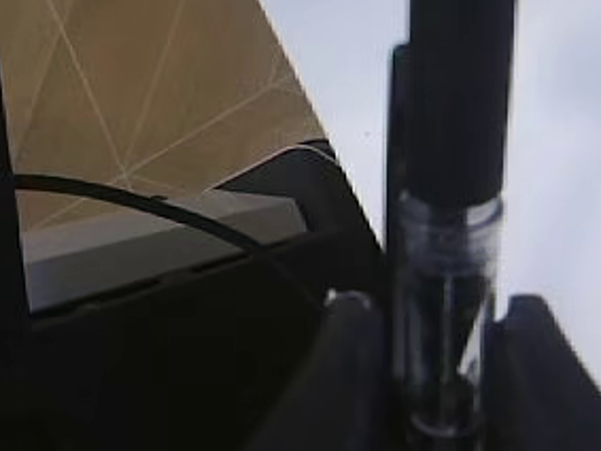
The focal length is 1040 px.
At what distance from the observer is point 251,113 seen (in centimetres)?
130.9

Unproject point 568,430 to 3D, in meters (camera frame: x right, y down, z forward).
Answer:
(0.022, 0.017, 0.087)

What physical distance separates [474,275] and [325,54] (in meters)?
0.295

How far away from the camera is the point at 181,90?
1.350m

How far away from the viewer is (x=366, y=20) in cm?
38.9

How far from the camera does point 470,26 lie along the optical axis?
94 mm

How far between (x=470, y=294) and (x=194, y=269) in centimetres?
75.8

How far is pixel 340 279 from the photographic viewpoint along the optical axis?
92.5 cm

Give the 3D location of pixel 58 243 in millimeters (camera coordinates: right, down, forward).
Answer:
(-187, 12, 861)

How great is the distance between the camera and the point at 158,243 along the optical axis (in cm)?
90.1

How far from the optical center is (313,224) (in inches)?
41.04

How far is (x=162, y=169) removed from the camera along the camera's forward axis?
1.349 meters

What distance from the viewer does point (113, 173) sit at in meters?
1.372

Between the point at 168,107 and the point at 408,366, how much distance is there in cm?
126.6

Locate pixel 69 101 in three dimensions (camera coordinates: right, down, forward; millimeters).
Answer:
(-299, -164, 1406)

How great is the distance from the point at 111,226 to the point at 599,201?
24.83 inches
